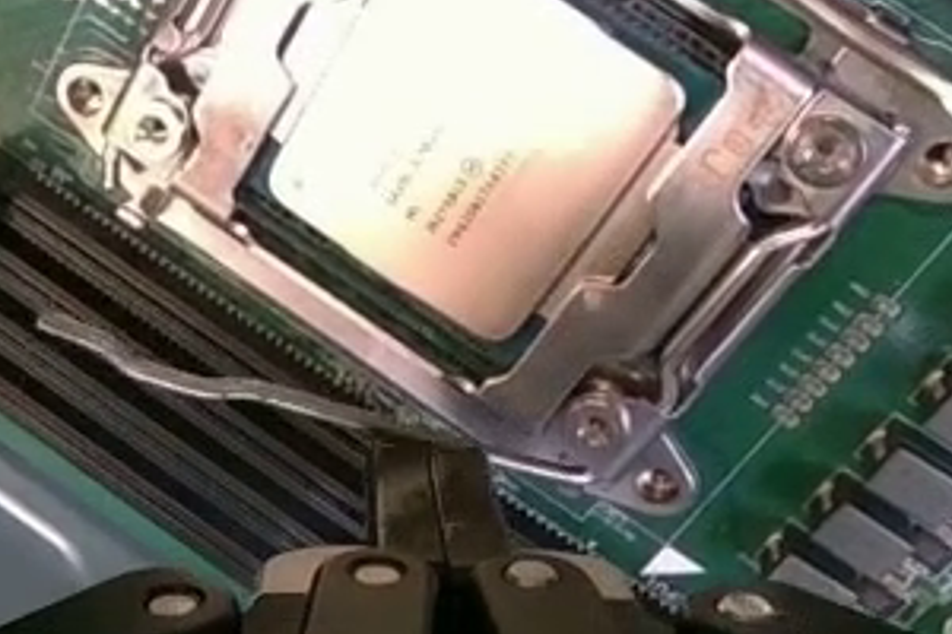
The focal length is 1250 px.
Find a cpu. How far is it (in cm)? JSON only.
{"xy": [474, 128], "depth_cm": 15.1}
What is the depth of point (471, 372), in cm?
16.7
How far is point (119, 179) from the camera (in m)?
0.17
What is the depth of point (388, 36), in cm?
15.1
